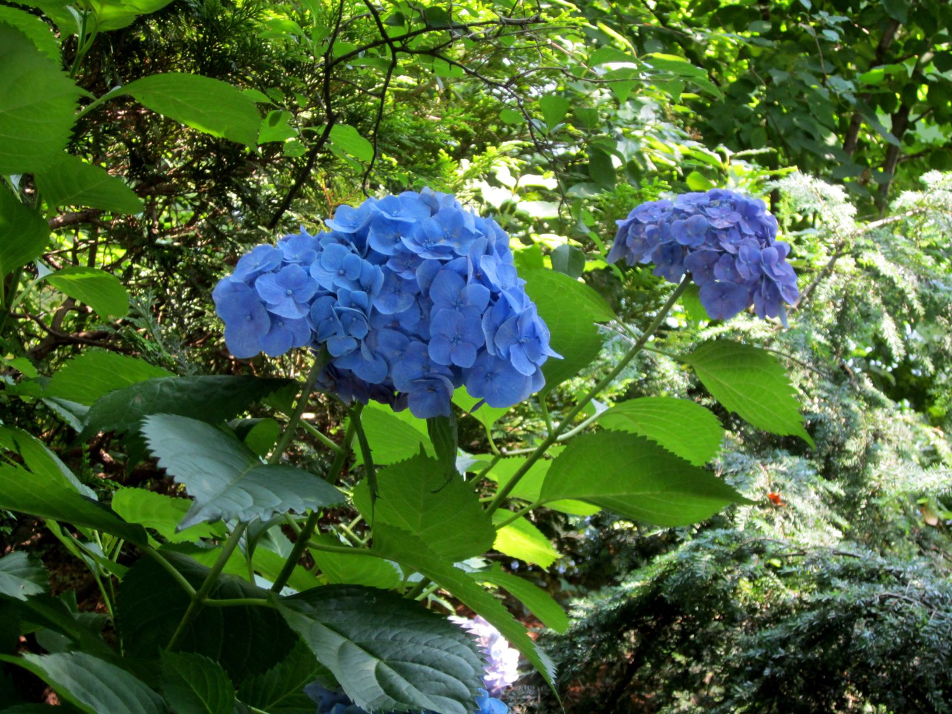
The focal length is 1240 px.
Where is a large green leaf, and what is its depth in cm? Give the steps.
Pixel: (178, 400)
Opposite edges: (88, 413), (288, 381)
Span in pixels = √((288 - 88)² + (413 - 381)²) = 203 px
True span ≈ 11.0 cm
Depth = focal length · true span / span in pixels = 1240 · 11.0 / 203 = 67.2 cm
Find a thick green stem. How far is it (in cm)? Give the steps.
Pixel: (589, 399)
Opposite edges: (487, 509), (689, 279)
Span in pixels = √((689 - 487)² + (509 - 279)²) = 306 px
True span ≈ 21.3 cm
Depth = focal length · true span / span in pixels = 1240 · 21.3 / 306 = 86.3 cm
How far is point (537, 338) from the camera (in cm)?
68.0
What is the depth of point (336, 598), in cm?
66.7
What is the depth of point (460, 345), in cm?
65.7
